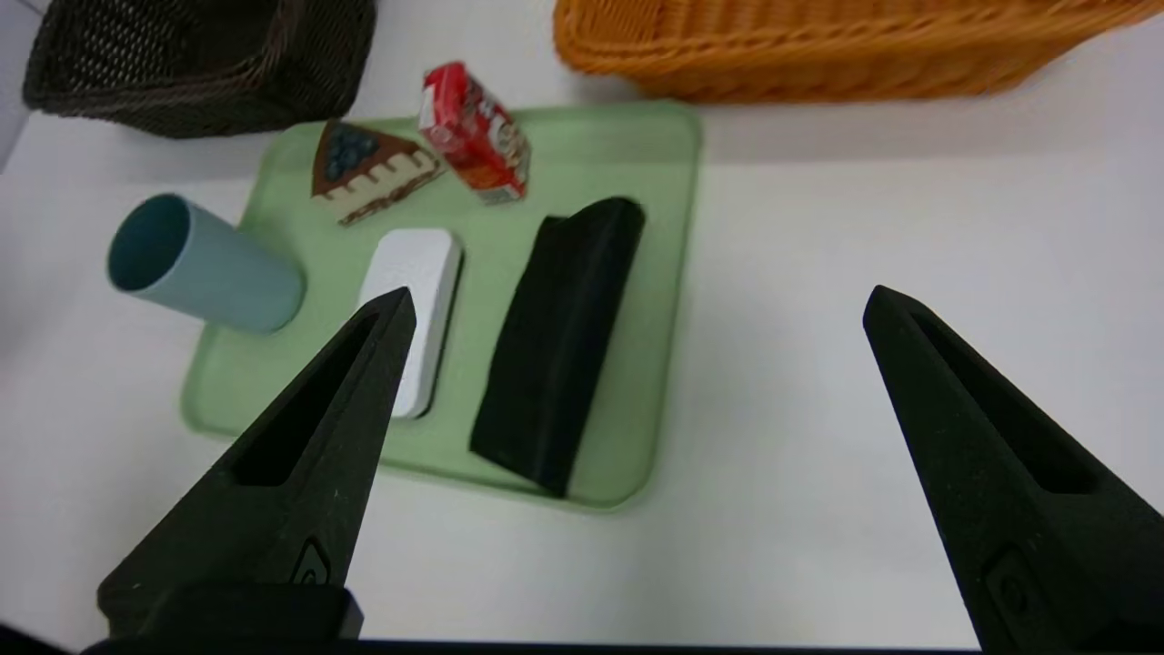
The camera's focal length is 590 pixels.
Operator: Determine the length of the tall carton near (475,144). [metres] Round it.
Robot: 0.10
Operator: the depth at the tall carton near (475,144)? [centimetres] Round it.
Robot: 36
